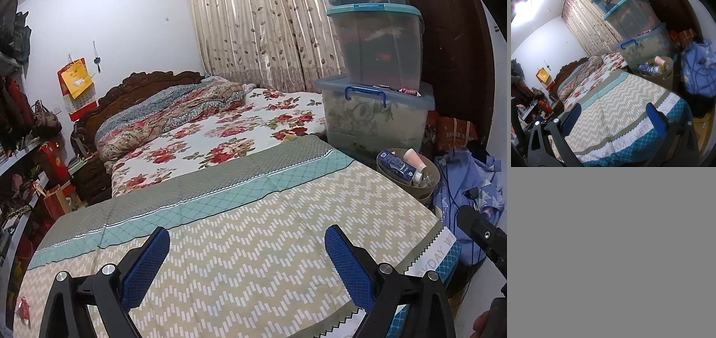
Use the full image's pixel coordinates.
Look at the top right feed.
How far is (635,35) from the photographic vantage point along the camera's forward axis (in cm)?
53.3

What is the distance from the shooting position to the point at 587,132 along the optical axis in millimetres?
277

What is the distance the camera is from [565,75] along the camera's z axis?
2.121m

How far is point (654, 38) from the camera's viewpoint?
0.398 metres

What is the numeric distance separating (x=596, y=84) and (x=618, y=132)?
0.760 meters

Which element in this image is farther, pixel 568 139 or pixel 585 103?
pixel 585 103

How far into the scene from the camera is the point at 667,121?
0.197ft

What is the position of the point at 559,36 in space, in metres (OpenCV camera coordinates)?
(-1.854, -1.567, 1.894)

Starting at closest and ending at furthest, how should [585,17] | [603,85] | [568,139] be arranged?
[568,139]
[603,85]
[585,17]

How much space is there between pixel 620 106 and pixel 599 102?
0.150m

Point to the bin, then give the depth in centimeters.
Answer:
[666, 75], 33.0 centimeters

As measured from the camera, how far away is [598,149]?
0.616 ft

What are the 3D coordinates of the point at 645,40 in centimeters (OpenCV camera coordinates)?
(21.5, -28.3, 44.2)

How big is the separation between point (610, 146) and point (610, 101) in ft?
0.724

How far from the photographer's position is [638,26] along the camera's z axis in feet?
1.507

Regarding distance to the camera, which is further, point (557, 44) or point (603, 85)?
point (557, 44)

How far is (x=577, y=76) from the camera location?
194.2 centimetres

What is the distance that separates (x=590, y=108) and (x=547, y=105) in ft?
7.180
